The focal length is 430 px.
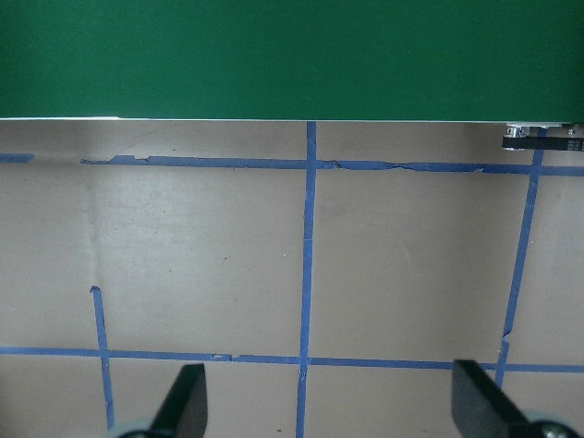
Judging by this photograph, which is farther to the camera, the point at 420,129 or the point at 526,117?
the point at 420,129

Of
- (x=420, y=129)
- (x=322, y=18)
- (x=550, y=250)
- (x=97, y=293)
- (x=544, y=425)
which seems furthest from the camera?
(x=97, y=293)

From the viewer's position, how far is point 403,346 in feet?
1.659

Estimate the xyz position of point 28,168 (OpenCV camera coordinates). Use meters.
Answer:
(-0.288, -0.055, 0.468)

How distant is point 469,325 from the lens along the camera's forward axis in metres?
0.495

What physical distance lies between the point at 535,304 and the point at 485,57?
11.48 inches

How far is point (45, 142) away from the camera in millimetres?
459

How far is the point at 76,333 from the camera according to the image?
1.710ft

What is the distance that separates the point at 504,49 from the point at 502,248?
0.217 m

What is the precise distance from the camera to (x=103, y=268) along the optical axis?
1.628 ft

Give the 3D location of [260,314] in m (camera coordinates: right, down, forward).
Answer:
(-0.037, 0.112, 0.503)

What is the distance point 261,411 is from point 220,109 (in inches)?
14.90

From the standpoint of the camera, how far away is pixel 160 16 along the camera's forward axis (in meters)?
0.356

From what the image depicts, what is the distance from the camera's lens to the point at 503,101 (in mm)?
359

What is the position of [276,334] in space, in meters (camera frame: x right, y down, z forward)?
(-0.018, 0.137, 0.509)

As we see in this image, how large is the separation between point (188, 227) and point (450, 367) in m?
0.349

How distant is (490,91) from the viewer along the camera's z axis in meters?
0.358

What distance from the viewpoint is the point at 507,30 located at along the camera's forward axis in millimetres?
346

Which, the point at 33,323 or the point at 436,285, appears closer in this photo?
the point at 436,285

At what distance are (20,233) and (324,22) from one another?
15.93 inches

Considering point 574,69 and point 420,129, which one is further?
point 420,129

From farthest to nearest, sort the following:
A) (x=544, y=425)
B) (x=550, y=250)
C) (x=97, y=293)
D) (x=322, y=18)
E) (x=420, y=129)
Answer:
(x=97, y=293) > (x=550, y=250) > (x=420, y=129) > (x=322, y=18) > (x=544, y=425)

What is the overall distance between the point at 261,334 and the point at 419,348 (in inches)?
7.41
